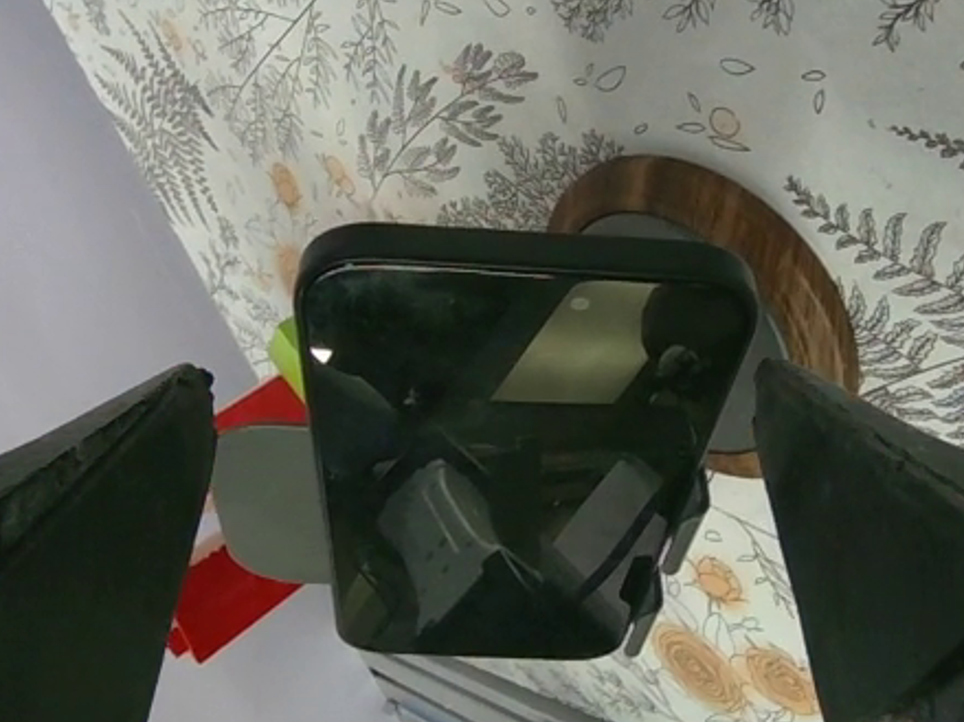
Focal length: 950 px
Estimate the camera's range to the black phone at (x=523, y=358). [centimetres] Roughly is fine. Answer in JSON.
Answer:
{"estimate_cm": 15}
